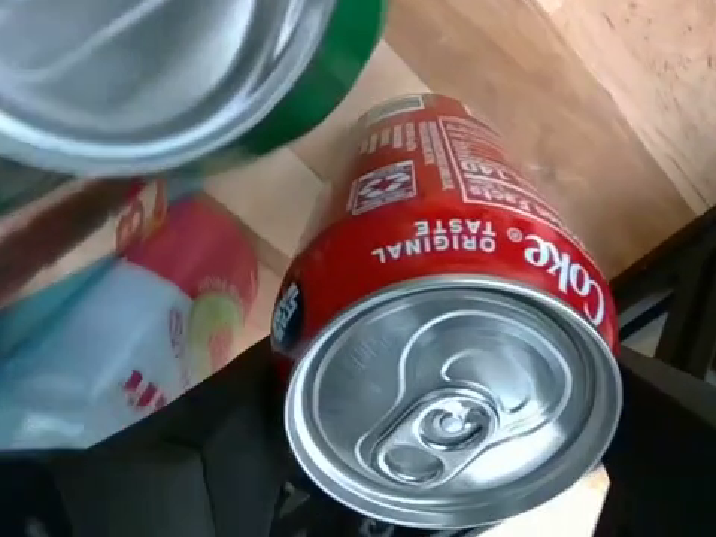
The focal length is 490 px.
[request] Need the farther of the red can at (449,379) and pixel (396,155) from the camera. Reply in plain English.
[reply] Pixel (396,155), by depth.
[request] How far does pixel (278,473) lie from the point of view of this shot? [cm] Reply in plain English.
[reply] I'd estimate 8.6 cm.
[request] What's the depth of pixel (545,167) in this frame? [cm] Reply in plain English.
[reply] Around 18.3 cm.
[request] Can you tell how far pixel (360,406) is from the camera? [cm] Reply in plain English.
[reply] 8.0 cm.
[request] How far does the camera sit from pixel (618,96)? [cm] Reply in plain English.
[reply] About 16.7 cm.
